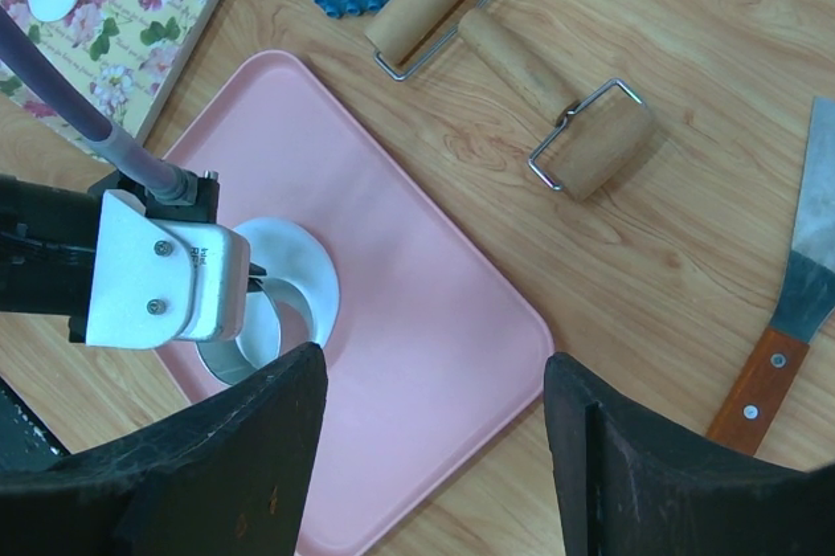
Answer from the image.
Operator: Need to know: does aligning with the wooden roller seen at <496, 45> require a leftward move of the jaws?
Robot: No
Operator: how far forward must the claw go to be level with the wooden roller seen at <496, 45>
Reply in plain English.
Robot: Along the tool axis, the wooden roller seen at <496, 45> sits beyond the tool tip by 254 mm.
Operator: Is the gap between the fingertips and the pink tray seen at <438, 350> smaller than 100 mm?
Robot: No
